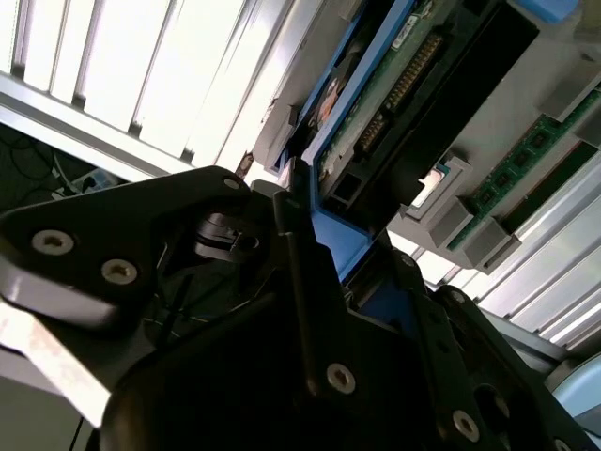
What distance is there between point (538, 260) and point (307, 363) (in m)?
0.32

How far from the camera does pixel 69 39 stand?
233 millimetres

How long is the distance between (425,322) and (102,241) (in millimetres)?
74

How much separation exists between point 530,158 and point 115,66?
279 millimetres

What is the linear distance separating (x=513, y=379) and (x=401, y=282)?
0.118ft

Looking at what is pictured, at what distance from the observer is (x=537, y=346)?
1.203 ft

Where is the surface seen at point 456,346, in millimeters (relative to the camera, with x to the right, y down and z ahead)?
(37, 28, 86)

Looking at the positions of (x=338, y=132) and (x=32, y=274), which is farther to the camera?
(x=338, y=132)

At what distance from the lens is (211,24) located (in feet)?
0.75

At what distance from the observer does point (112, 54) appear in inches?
9.35

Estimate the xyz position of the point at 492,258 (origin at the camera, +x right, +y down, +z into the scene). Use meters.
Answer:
(0.150, 0.027, 0.287)

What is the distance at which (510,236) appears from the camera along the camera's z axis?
275 mm

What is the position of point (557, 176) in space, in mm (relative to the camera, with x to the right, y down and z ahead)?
(184, -34, 262)

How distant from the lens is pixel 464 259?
0.31m

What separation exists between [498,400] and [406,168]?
0.208 feet

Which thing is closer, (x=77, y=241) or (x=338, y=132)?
(x=77, y=241)

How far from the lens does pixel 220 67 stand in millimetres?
241

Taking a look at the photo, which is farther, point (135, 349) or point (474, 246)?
point (474, 246)

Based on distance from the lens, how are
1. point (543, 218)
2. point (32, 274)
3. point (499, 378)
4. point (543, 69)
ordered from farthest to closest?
1. point (543, 218)
2. point (543, 69)
3. point (499, 378)
4. point (32, 274)

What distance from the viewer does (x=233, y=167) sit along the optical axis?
27.8 centimetres

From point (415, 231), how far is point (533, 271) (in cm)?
12.1

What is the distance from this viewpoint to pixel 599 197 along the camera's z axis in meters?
0.28

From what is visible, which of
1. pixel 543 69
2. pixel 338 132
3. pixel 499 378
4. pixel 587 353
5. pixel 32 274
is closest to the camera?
pixel 32 274
